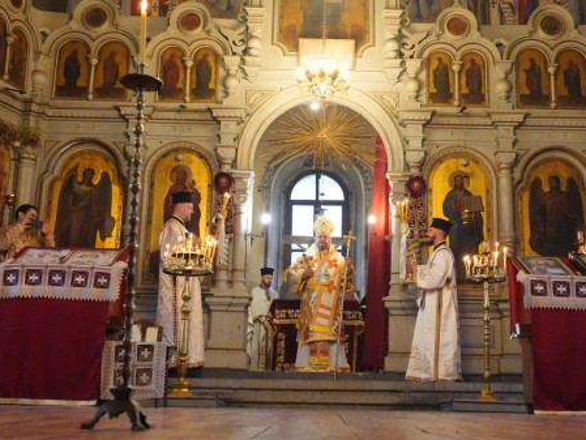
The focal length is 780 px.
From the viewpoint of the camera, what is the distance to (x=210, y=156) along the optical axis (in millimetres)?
11863

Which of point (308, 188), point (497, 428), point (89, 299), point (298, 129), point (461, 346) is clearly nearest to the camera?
point (497, 428)

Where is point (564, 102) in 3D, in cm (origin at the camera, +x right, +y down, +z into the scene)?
(421, -182, 1190)

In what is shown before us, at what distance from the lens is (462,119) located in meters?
11.9

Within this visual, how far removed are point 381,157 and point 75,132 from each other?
473 cm

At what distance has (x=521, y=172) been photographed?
1162cm

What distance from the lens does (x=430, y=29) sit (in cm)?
1217

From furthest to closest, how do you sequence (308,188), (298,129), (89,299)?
(308,188) > (298,129) > (89,299)

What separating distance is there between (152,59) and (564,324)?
7647mm

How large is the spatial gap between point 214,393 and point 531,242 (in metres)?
5.65

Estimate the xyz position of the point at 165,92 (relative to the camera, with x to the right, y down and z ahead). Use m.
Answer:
(-1.97, -1.97, 12.07)

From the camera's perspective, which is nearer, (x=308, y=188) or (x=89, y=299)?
(x=89, y=299)

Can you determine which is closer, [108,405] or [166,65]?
[108,405]

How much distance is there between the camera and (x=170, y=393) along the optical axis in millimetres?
8037

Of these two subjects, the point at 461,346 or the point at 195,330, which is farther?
the point at 461,346

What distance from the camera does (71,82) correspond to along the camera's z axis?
12.2 metres

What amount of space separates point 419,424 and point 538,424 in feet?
2.58

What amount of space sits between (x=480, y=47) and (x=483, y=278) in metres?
5.22

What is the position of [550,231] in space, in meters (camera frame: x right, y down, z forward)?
(3.83, 0.17, 11.42)

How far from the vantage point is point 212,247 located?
7.85 meters

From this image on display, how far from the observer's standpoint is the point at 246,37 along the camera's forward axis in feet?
40.1

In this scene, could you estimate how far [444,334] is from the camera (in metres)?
9.33

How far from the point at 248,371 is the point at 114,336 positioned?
3435 millimetres
